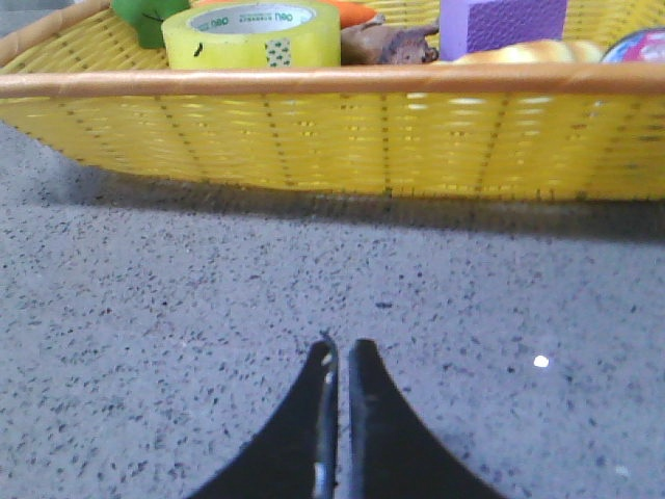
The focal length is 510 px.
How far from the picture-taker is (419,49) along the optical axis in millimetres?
328

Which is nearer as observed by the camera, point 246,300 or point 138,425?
point 138,425

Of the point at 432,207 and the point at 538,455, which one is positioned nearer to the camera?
the point at 538,455

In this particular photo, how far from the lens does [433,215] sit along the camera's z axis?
9.34 inches

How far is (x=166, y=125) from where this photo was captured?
21.8cm

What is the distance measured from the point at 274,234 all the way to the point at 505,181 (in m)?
0.104

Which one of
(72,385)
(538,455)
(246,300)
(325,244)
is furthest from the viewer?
(325,244)

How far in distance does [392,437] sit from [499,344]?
0.110 meters

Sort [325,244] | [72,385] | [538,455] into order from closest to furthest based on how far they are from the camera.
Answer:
[538,455], [72,385], [325,244]

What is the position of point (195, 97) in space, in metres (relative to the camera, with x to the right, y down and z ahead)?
(-0.054, -0.055, 0.197)

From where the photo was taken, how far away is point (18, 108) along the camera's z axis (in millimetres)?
223

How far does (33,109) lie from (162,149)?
0.054 metres

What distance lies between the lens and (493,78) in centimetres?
16.8

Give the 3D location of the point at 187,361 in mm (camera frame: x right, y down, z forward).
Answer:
(-51, 42, 176)

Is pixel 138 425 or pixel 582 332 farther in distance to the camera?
pixel 582 332

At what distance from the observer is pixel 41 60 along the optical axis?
0.940 ft

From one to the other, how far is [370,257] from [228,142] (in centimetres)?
8.0

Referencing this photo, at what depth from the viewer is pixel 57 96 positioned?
208mm

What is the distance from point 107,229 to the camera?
0.794 feet

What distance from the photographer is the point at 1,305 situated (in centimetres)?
20.3

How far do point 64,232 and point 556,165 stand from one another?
0.220m

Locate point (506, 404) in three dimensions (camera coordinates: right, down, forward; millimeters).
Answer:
(52, 51, 156)

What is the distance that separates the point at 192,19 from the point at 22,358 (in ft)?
0.780
